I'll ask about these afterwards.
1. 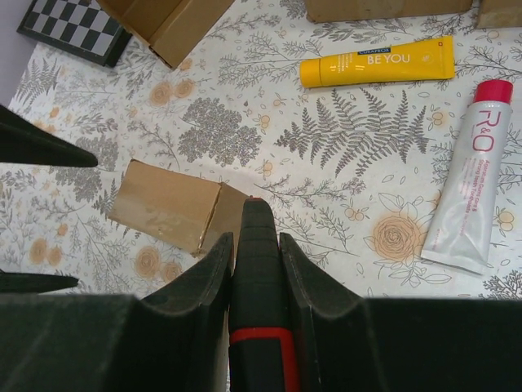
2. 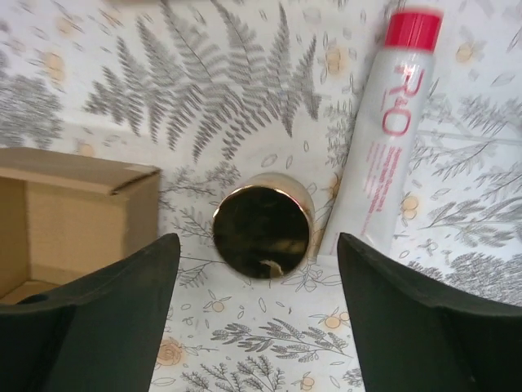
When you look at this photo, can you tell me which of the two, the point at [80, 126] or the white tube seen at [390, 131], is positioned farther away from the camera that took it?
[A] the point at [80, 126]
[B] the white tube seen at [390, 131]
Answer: A
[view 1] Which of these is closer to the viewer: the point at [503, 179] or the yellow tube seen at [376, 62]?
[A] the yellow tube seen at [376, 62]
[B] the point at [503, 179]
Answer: B
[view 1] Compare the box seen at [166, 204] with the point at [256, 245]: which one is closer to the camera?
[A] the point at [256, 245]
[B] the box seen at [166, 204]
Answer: A
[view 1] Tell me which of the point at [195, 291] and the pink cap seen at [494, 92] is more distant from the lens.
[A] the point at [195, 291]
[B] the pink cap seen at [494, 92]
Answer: B
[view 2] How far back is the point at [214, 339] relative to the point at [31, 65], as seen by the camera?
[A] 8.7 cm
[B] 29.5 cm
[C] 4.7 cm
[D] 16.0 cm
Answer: C
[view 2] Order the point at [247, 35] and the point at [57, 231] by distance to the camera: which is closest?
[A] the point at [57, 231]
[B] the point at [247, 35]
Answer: B
